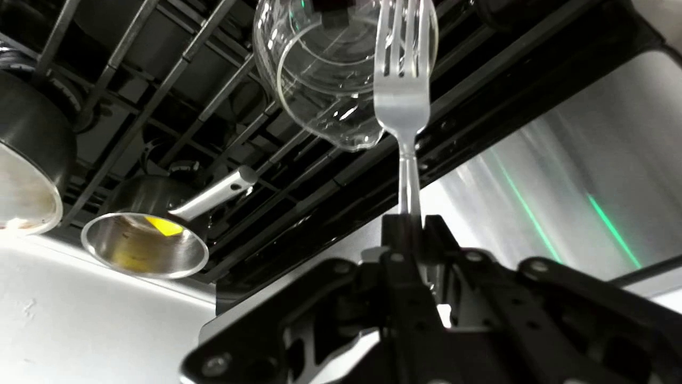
[request] How far from the camera would you say the spot at 474,158 is? Reply in plain English.
[reply] Its depth is about 55.7 centimetres.
[request] what is distance of the spot at 161,331 to the camera
Reply in plain English.
[reply] Estimated at 74.2 centimetres.
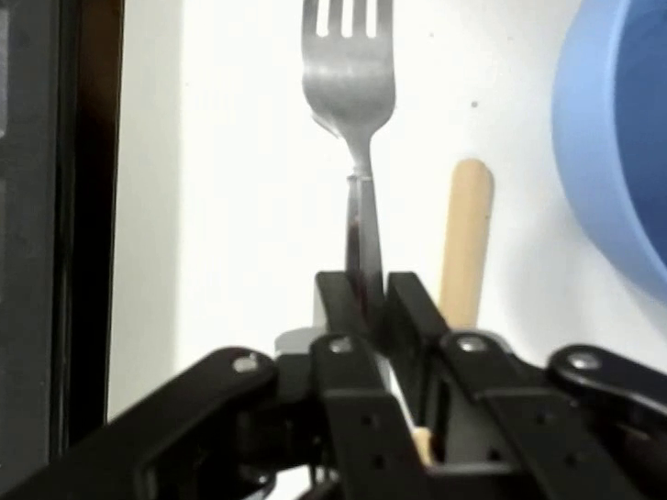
[request] How far from the camera would you say the spot at 39,26 is? Reply in plain English.
[reply] Its depth is about 19.2 centimetres.
[request] what is distance of the spot at 87,63 to the camera
Reply in plain English.
[reply] Estimated at 22.8 centimetres.
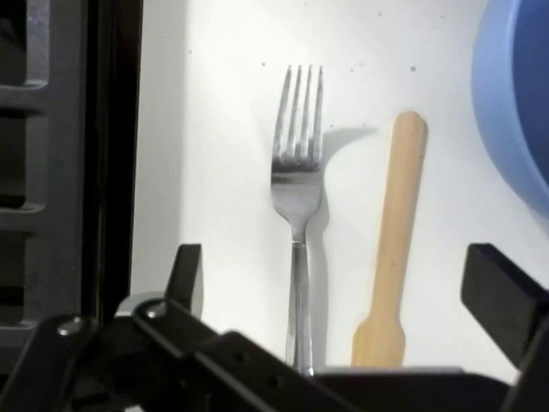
[request] How far from the camera would you say the spot at 428,17 is? Reply in plain English.
[reply] Its depth is about 24.8 centimetres.
[request] what is distance of the spot at 66,257 to the camera
Reply in plain English.
[reply] Estimated at 20.3 centimetres.
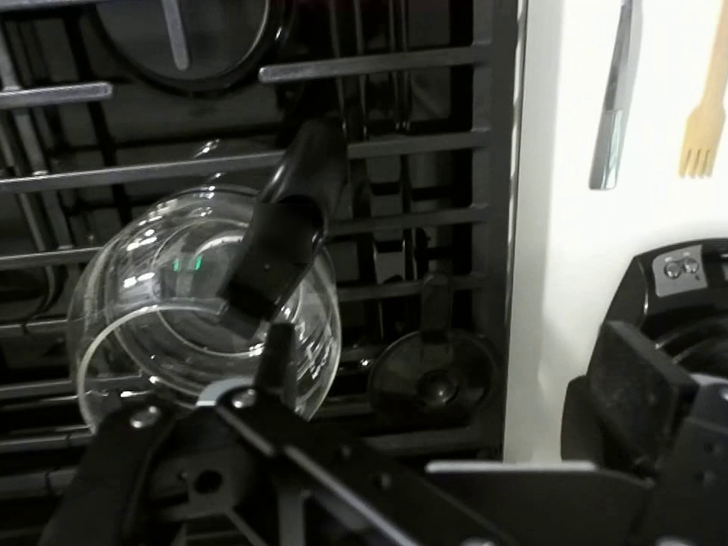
[request] How far from the camera would you say the spot at 76,481 is? Reply in plain English.
[reply] Its depth is about 8.9 centimetres.
[request] what is distance of the spot at 550,444 to the camera
Reply in plain English.
[reply] Estimated at 52.4 centimetres.
